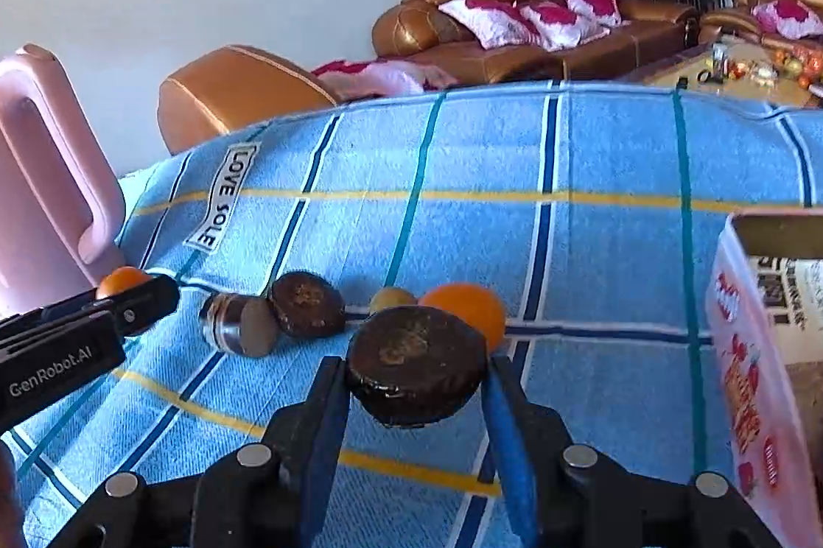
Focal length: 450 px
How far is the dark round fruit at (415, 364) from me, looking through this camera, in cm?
about 11.1 centimetres

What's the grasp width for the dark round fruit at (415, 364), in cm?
about 3.5 centimetres

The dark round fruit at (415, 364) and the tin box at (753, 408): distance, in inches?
about 4.5 inches

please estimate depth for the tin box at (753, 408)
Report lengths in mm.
about 112 millimetres

